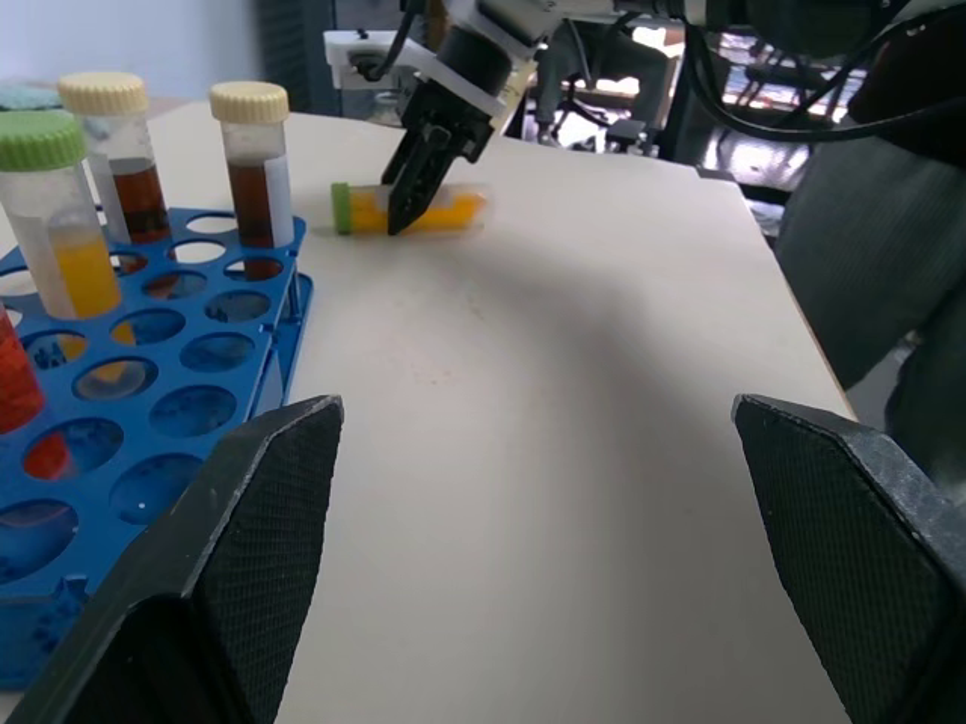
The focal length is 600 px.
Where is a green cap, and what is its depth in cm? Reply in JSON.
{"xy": [38, 139], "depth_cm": 20.2}
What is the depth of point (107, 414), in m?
0.20
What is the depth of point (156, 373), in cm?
22.3
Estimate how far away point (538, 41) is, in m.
0.37
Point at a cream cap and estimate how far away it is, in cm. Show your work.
Location: (239, 101)
Edges: (210, 103), (287, 103)
Size in the image = 287 − 210 = 77 px
Physical size ≈ 3.4 cm
Distance from the camera = focal length × physical size ÷ size in the image = 600 × 3.4 ÷ 77 = 26.5 cm
